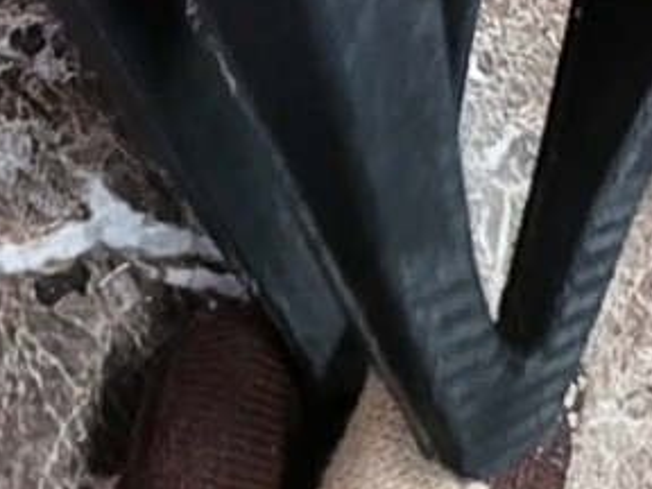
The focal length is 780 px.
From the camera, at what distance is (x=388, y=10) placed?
49 millimetres

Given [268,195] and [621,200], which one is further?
[268,195]

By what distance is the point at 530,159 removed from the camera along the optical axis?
5.53 inches

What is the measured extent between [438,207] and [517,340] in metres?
0.03

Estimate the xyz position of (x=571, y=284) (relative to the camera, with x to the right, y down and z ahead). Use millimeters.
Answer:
(25, 4, 76)

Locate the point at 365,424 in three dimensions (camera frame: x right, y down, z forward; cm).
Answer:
(0.5, 2.2, 9.4)

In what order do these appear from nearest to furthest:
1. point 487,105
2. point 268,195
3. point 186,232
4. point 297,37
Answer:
point 297,37
point 268,195
point 186,232
point 487,105

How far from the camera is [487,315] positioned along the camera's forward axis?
73 millimetres

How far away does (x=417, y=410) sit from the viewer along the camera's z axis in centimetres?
7.8

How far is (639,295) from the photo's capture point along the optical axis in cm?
14.2

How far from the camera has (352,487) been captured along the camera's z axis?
0.09m

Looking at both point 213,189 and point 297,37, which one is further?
point 213,189

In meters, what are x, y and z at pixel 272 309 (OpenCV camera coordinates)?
(-0.007, 0.008, 0.100)

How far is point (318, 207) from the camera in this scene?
2.46 inches

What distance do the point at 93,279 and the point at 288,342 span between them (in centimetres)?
3.2

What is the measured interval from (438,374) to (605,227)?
0.02 meters

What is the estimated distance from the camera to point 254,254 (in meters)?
0.10

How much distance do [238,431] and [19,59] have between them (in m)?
0.07

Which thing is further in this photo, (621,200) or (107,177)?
(107,177)

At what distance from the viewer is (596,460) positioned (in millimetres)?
131

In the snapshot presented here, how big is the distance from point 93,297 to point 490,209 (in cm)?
6.9

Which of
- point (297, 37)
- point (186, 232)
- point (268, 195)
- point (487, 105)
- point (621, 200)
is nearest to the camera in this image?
point (297, 37)
